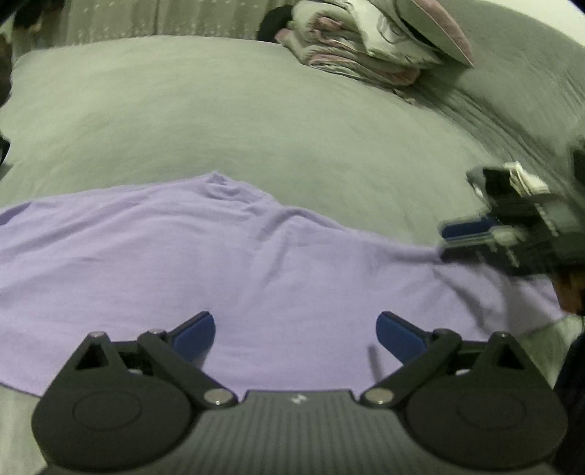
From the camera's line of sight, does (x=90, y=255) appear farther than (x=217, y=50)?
No

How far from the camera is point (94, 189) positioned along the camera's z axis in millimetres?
186

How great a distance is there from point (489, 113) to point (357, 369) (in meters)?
0.995

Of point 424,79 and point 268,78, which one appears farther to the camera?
point 424,79

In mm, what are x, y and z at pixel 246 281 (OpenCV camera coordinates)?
(-33, 19, 173)

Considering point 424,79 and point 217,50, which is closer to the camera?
point 217,50

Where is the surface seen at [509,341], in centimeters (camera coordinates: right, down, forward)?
(7.7, 3.2, 7.4)

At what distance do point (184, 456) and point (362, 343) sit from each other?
0.145m

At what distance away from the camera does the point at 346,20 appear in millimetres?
715

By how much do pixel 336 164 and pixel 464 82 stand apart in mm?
882

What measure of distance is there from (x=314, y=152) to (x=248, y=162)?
3.78 inches

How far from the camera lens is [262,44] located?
1027 millimetres

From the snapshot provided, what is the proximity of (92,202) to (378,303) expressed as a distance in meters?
0.240

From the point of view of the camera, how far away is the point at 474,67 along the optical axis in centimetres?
69.3

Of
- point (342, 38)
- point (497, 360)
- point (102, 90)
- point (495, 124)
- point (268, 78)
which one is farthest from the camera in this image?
point (342, 38)

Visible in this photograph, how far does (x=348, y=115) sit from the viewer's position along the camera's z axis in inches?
19.01

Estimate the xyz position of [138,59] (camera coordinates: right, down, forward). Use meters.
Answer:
(-0.444, -0.540, 0.520)

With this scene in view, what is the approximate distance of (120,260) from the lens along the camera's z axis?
153mm

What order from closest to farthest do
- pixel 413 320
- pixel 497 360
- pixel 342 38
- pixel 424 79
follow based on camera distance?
pixel 497 360
pixel 413 320
pixel 342 38
pixel 424 79

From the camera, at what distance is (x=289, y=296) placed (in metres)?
0.175

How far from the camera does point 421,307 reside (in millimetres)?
202

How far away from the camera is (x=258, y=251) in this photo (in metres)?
0.193

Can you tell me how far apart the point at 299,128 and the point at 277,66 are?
0.486 m
